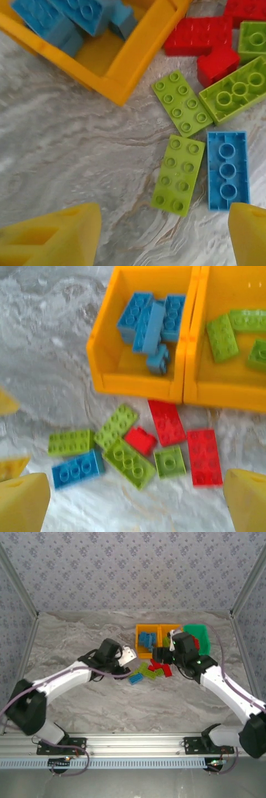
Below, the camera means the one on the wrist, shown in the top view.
* **the desk at column 64, row 154 observed depth:** 22.5 centimeters.
* **object width the lime brick at column 178, row 174:** 3.1 centimeters.
* **the desk at column 64, row 154 to the lime brick at column 178, row 174 dist:** 12.3 centimeters.
